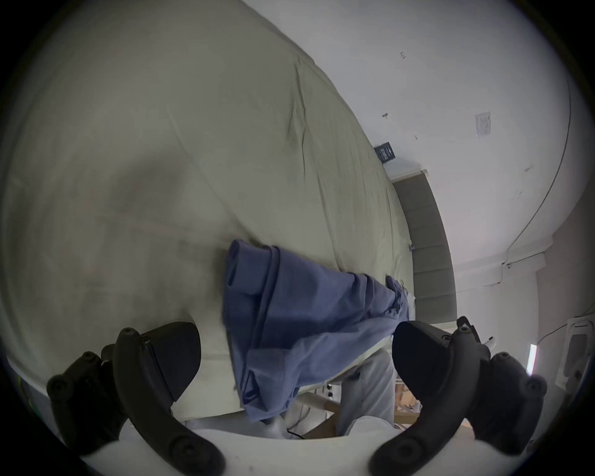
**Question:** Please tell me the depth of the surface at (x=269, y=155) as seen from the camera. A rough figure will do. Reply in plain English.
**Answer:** The surface at (x=269, y=155) appears at a camera distance of 18 cm.

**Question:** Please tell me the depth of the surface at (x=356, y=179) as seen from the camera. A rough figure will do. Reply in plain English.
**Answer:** The surface at (x=356, y=179) appears at a camera distance of 41 cm.

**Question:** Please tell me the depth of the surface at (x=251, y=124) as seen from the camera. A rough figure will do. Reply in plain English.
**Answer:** The surface at (x=251, y=124) appears at a camera distance of 16 cm.

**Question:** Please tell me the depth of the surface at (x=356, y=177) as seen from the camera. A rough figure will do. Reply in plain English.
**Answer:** The surface at (x=356, y=177) appears at a camera distance of 42 cm.

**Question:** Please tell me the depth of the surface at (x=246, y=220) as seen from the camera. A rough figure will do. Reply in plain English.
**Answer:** The surface at (x=246, y=220) appears at a camera distance of 14 cm.

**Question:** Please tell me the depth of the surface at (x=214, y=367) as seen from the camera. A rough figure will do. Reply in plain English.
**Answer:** The surface at (x=214, y=367) appears at a camera distance of 9 cm.

